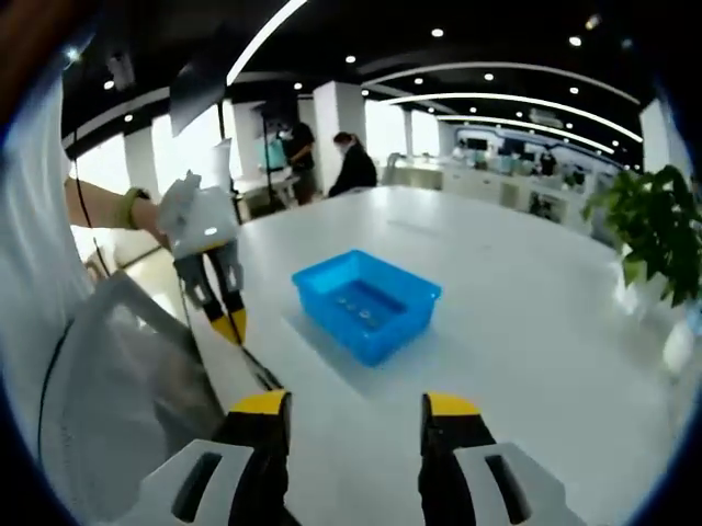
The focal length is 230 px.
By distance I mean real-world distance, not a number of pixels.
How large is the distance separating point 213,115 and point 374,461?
177.31 inches

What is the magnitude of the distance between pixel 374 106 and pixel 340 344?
5289 millimetres

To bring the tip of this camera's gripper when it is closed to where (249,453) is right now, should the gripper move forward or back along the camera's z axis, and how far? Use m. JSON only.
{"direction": "back", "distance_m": 0.073}

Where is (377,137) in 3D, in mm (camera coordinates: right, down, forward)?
(517, -3076, 4334)

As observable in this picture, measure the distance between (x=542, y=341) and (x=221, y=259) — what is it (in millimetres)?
430

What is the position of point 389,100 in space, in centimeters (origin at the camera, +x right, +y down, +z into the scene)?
(78.9, -394.0, 393.5)

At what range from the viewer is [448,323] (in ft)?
0.96

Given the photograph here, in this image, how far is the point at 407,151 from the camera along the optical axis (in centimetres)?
493.0

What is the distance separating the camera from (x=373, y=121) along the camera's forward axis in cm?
408.6

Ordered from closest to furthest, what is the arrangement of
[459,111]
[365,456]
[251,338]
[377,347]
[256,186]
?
[365,456]
[377,347]
[251,338]
[256,186]
[459,111]

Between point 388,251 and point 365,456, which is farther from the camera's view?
point 388,251

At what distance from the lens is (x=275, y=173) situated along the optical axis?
6.810ft

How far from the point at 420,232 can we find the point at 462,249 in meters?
0.13

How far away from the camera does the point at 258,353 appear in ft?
0.87

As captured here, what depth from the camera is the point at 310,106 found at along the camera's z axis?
3.61 m

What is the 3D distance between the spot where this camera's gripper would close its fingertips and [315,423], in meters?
0.10

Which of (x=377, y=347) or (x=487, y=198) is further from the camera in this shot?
(x=487, y=198)

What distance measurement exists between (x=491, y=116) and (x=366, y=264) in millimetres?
6019

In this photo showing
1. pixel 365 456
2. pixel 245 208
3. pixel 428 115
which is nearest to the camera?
pixel 365 456

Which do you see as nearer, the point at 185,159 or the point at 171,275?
the point at 171,275

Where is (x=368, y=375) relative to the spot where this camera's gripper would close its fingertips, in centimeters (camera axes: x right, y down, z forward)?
(1.1, 4.2, 11.0)

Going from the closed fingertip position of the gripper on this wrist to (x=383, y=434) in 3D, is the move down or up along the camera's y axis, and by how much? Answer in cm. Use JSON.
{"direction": "down", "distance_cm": 7.8}

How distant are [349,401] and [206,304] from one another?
193 mm

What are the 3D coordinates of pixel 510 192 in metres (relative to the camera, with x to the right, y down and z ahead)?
(1.937, -1.080, 2.248)

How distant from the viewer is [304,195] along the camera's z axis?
2528mm

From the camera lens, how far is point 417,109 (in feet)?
14.58

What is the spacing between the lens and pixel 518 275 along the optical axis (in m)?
0.38
